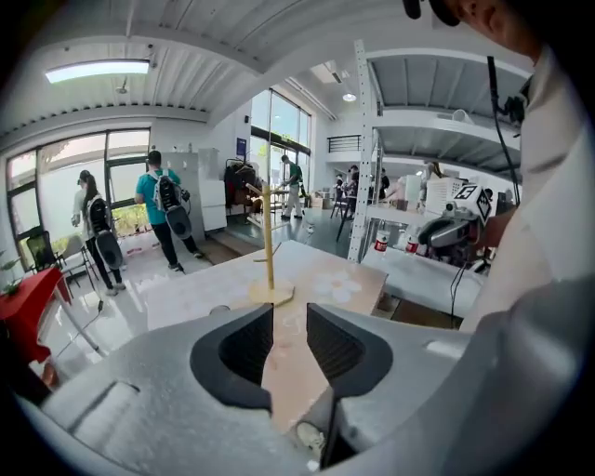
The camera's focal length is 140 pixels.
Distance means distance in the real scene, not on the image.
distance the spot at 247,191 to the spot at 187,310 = 122.1 in
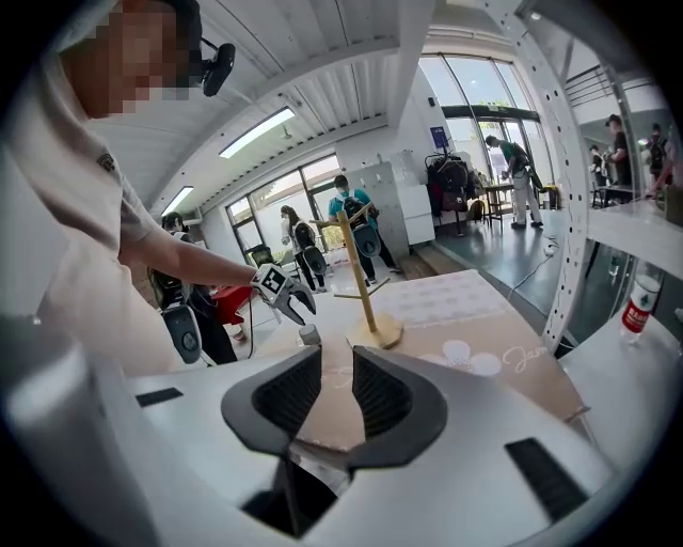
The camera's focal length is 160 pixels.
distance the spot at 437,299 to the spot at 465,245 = 91.1 in
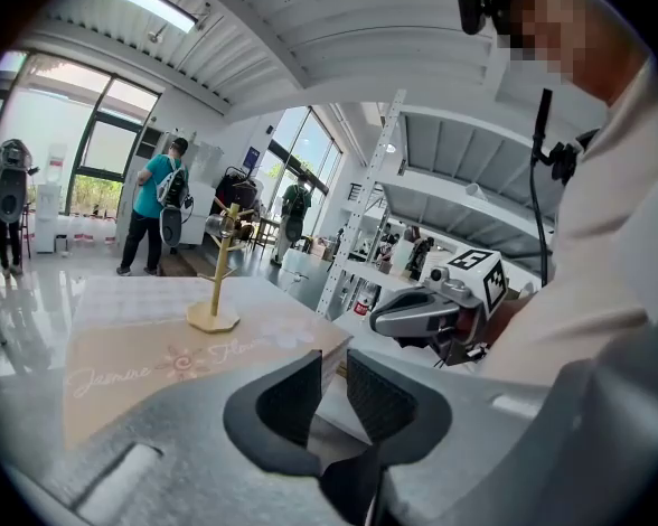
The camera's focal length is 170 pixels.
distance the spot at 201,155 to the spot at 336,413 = 146.8 in
